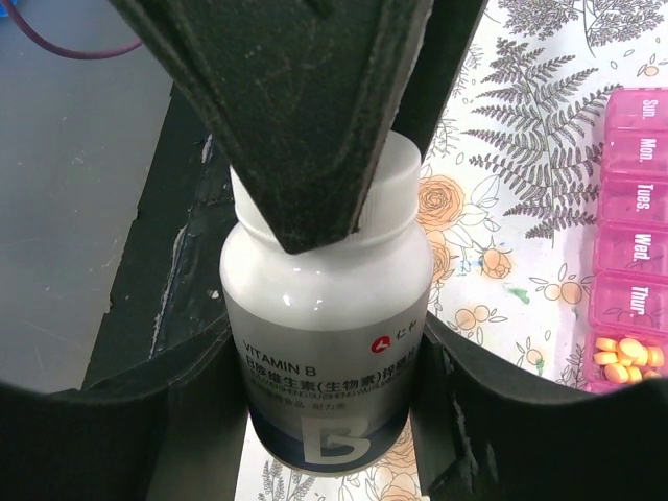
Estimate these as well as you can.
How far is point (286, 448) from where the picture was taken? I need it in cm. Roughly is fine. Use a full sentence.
From where the picture was taken, point (286, 448) is about 11 cm away.

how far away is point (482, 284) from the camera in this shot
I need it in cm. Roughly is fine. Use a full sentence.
Seen from the camera, point (482, 284) lies at a depth of 25 cm.

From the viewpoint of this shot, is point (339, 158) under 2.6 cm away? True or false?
False

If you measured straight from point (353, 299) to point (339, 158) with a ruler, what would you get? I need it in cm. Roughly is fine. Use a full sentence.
In the real scene, point (353, 299) and point (339, 158) are separated by 3 cm, point to point.

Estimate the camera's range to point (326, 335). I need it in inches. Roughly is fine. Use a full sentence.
From the lens, point (326, 335) is about 3 in away.

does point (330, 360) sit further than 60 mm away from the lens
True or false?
True

